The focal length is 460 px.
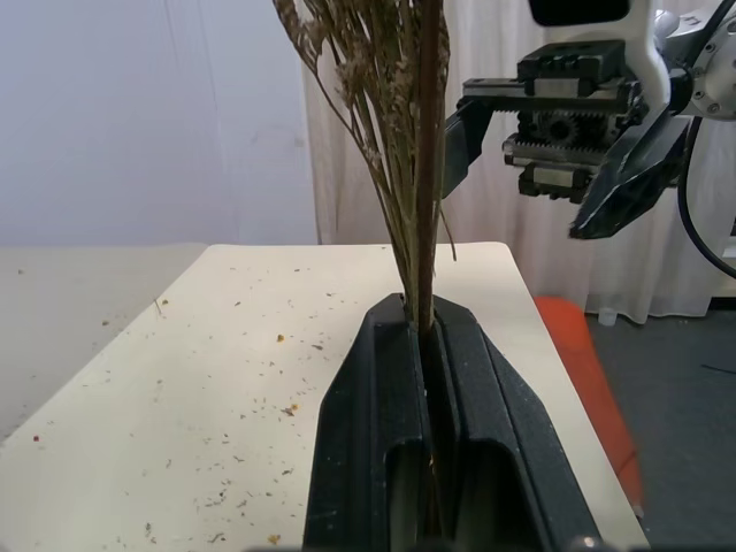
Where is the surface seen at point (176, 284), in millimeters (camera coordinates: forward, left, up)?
(534, 224, -8)

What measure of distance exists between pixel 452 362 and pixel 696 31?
0.27 m

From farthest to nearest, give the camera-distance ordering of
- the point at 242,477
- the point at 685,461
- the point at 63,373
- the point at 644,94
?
the point at 685,461 > the point at 63,373 > the point at 242,477 > the point at 644,94

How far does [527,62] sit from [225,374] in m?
0.30

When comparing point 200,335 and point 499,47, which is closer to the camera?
point 200,335

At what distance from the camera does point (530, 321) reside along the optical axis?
436 millimetres

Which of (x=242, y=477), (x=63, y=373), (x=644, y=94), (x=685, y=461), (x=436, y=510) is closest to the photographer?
(x=436, y=510)

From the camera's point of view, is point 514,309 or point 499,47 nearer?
point 514,309

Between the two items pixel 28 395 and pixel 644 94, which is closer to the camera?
pixel 644 94

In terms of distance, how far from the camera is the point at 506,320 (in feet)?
1.45

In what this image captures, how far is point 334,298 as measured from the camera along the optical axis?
1.606 ft

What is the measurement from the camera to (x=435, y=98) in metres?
0.07

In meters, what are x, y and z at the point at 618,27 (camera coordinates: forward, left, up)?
(0.174, -0.097, 0.098)

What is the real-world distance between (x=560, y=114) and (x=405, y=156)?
14.6 cm

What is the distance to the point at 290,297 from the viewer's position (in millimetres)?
497

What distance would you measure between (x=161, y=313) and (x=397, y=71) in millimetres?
457

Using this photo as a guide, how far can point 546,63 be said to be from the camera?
0.594 ft

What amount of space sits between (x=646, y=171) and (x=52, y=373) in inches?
17.08

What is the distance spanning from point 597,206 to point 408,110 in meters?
0.09

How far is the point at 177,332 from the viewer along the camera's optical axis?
43.2cm

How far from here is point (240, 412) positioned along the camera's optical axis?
1.059 feet

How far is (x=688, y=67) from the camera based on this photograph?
23.6cm

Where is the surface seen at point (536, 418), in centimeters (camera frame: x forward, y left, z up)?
(6.6, -2.4, -2.0)
